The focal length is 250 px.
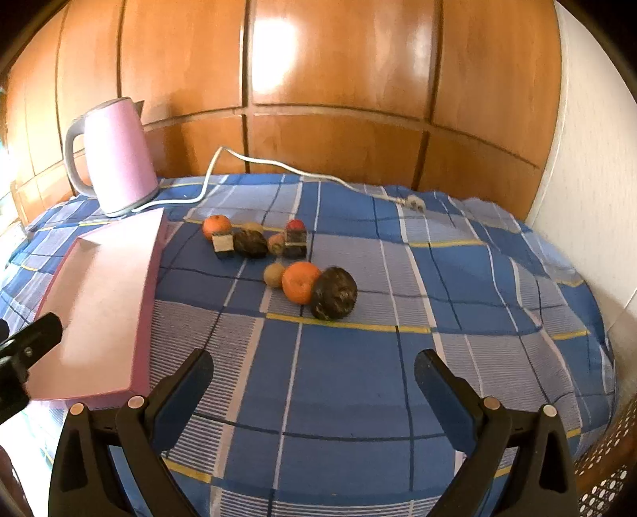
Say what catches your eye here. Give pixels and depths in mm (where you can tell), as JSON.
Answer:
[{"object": "kiwi", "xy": [273, 275], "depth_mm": 247}, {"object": "plug", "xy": [415, 203], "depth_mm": 402}, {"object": "white wall", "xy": [590, 179]}, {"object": "dark avocado", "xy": [333, 293], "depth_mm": 209}, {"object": "pink kettle", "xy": [120, 160], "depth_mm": 318}]

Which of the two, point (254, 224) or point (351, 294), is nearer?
point (351, 294)

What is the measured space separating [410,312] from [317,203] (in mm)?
252

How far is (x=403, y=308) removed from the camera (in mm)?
247

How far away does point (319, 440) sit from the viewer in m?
0.142

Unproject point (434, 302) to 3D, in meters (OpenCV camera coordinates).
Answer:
(0.139, 0.029, 0.253)

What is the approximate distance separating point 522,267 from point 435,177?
0.307m

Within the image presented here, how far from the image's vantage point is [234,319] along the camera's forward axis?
0.731 ft

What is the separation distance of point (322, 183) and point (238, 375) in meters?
0.364

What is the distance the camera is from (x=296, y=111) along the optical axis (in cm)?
42.5

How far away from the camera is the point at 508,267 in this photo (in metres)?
0.276

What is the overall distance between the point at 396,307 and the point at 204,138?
0.538 m

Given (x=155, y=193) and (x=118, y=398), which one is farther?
(x=155, y=193)

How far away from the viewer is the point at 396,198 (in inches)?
17.80

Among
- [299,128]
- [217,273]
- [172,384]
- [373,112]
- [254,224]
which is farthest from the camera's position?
[299,128]

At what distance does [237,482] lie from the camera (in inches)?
4.41

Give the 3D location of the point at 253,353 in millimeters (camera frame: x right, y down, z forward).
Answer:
(-51, 64, 195)

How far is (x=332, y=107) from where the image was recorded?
1.356 feet
